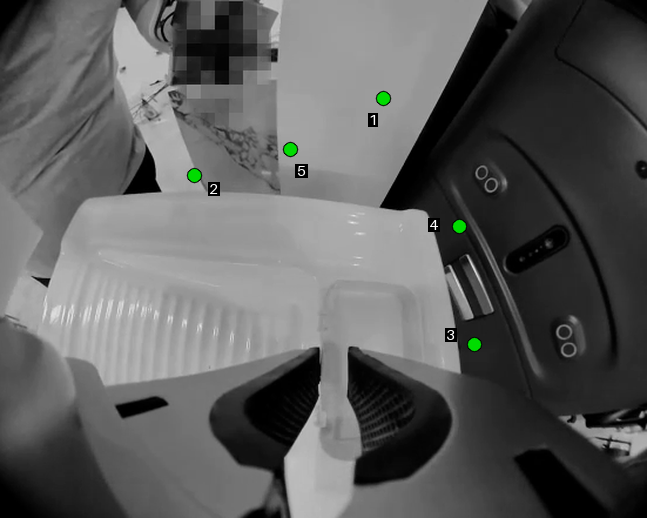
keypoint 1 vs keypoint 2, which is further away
Keypoint 2.

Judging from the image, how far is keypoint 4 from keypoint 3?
About 19.6 centimeters.

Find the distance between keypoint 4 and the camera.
About 23.5 centimeters.

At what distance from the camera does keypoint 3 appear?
About 21.2 centimeters.

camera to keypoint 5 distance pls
About 30.3 centimeters.

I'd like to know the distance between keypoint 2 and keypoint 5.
About 52.5 centimeters.

